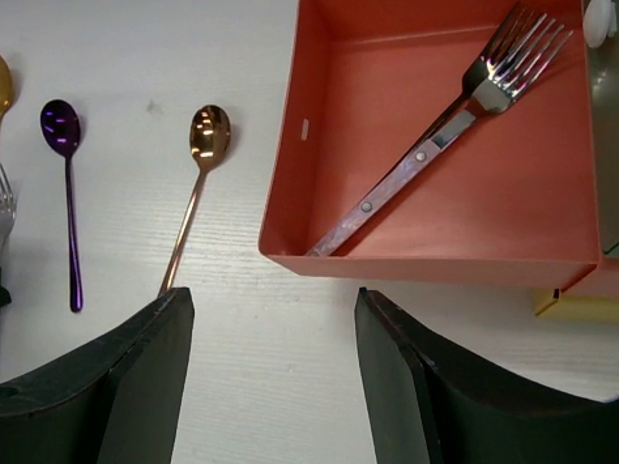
Query: Sliding the teal-handled fork at (4, 207) straight sideways out of the frame, which way is the longer trip, left or right?
Result: right
Query: After applying np.flipud to the image, which would appear higher, the teal-handled fork at (4, 207) or the purple spoon at (59, 119)?
Result: the teal-handled fork
Query: Once the picture is rotated 180 degrees, which would have the larger top-origin y pixel value, the purple spoon at (59, 119) or the teal-handled fork at (4, 207)?
Result: the purple spoon
Query: After the wrist spins the camera 360 degrees about its viewing axis, where does the teal-handled fork at (4, 207) appear, left or right?
Result: left
